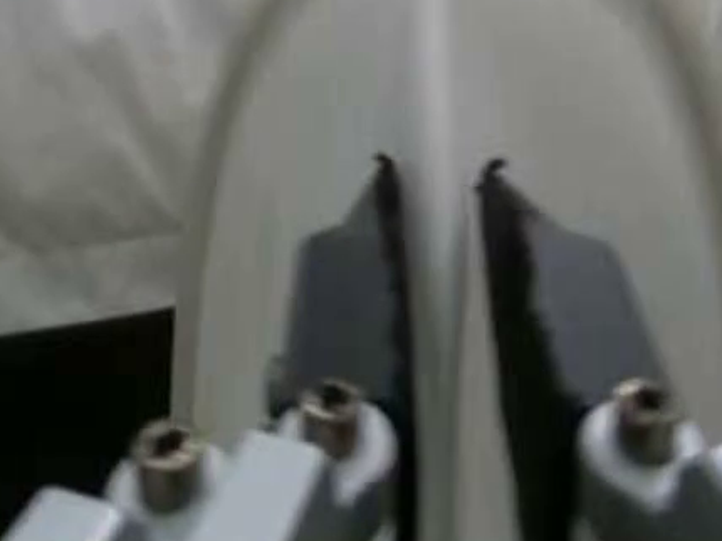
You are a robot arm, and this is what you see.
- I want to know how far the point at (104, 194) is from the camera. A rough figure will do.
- about 52 cm
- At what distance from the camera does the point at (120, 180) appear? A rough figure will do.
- about 53 cm
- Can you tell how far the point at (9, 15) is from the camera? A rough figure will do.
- about 48 cm
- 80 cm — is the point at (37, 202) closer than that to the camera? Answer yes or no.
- yes
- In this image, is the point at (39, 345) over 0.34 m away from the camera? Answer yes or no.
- yes
